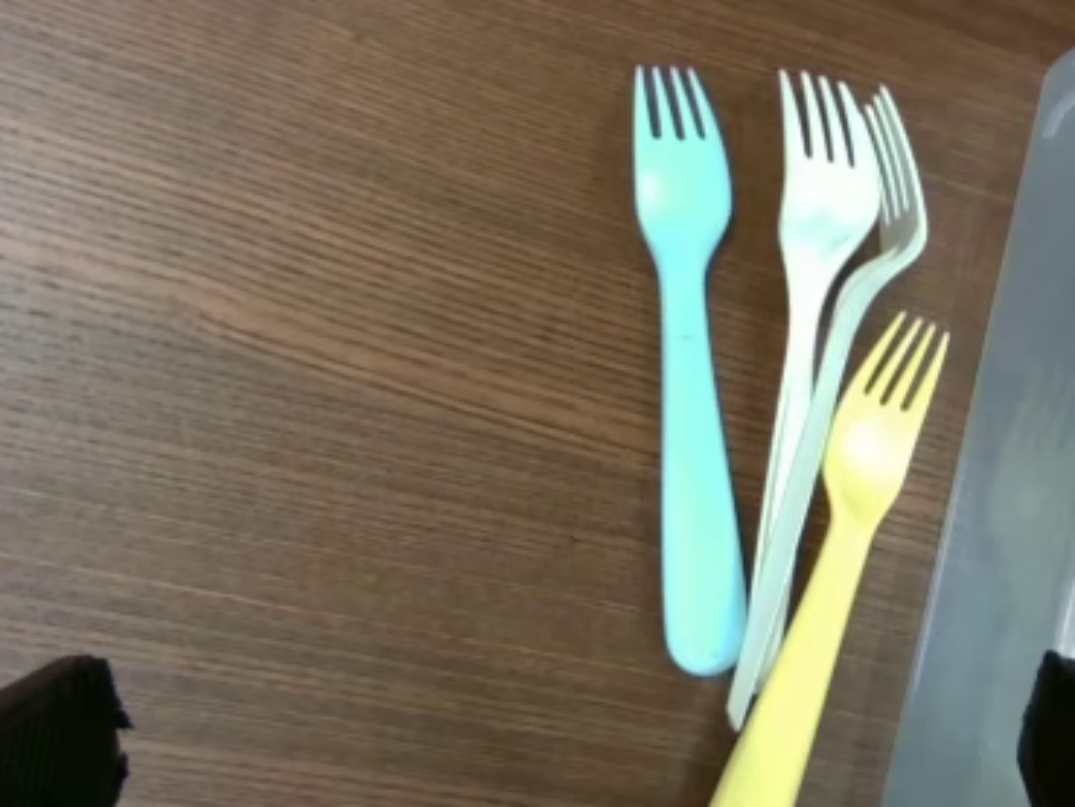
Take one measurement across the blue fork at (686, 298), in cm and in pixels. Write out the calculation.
True size: about 15.8 cm
Endpoints: (678, 69), (700, 675)
Size in the image = sqrt((700 - 678)^2 + (675 - 69)^2) = 606 px
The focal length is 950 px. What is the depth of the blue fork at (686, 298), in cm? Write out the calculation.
Distance = focal length * true size / size in the image = 950 * 15.8 / 606 = 24.8 cm
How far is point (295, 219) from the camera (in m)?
0.23
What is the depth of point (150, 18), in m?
0.23
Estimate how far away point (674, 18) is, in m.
0.26
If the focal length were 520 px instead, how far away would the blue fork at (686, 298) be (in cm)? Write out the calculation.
Distance = focal length * true size / size in the image = 520 * 15.8 / 606 = 13.6 cm
